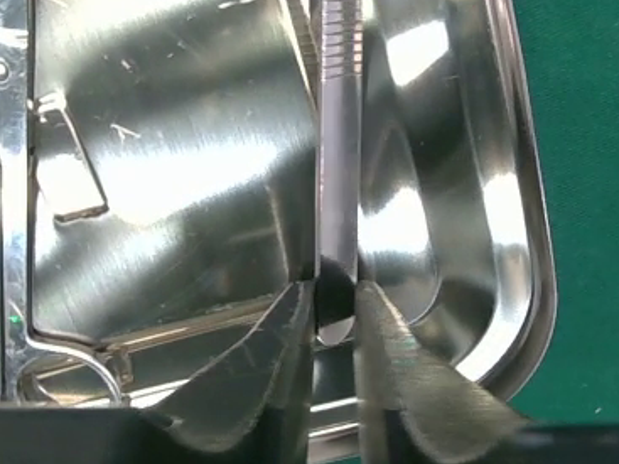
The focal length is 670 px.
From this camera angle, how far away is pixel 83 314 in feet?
0.49

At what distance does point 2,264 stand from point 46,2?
0.06 meters

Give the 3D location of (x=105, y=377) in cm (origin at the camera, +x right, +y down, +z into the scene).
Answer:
(-4.6, 3.3, 15.2)

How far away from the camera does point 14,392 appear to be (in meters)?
0.15

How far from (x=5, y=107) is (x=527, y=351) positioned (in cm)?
12.3

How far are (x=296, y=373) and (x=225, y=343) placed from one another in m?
0.05

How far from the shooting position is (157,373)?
0.507ft

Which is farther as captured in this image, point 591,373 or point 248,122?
point 591,373

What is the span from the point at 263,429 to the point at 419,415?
18mm

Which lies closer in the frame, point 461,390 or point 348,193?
point 461,390

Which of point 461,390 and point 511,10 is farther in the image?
point 511,10

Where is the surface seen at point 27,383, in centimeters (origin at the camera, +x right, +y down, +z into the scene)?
(-6.4, 3.5, 15.5)

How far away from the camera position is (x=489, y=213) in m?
0.14

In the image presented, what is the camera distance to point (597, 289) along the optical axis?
0.479 feet

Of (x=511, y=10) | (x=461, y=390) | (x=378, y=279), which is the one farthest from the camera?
(x=378, y=279)

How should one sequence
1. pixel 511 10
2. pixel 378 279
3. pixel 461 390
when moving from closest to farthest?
pixel 461 390
pixel 511 10
pixel 378 279

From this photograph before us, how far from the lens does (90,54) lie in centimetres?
12.8

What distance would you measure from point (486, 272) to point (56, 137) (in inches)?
3.66

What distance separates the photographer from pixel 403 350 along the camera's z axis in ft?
0.33

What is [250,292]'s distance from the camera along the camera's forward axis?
0.482 feet

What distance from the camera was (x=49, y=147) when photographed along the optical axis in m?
0.13

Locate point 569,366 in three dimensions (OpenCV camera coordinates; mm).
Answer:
(61, 32, 154)

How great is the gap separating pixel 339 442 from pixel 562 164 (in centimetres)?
8.2
